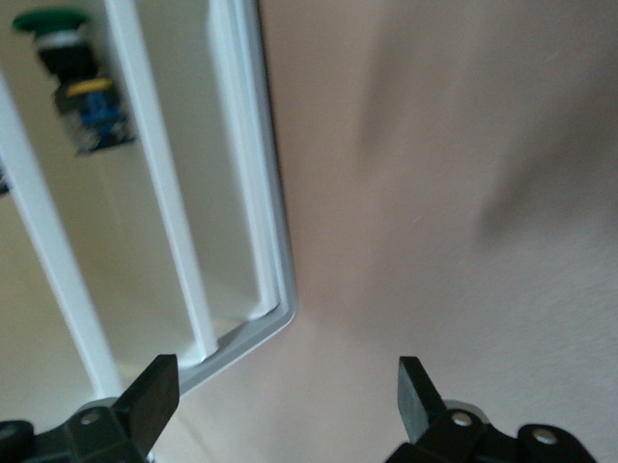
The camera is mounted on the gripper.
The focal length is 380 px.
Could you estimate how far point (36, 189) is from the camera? 172 millimetres
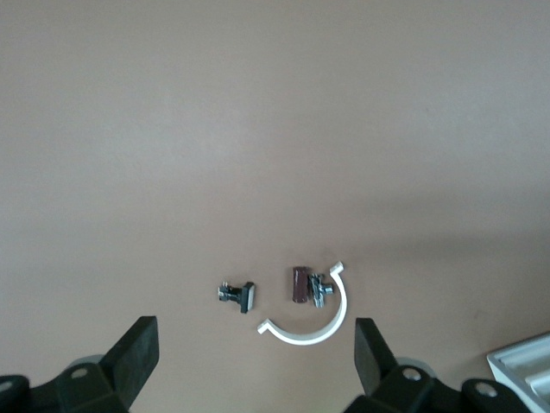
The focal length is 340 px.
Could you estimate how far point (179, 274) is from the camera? 636 millimetres
